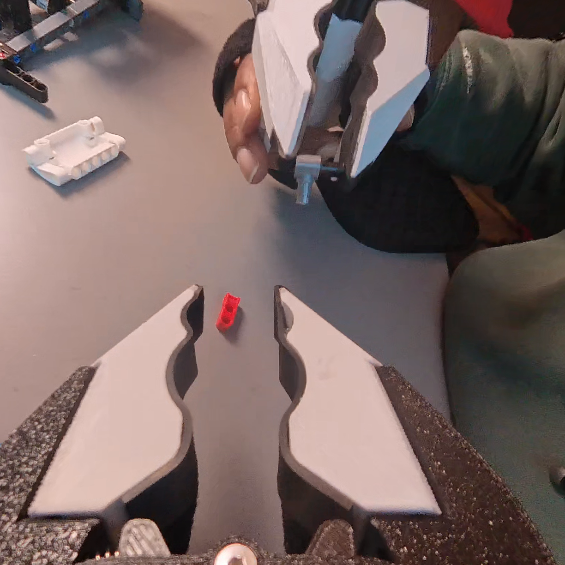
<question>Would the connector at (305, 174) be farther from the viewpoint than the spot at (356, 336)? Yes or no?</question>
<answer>No</answer>
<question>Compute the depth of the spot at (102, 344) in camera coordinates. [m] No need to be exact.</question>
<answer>0.17 m</answer>
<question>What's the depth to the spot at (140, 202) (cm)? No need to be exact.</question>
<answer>23 cm</answer>
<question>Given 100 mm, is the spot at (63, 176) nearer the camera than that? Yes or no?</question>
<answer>No</answer>
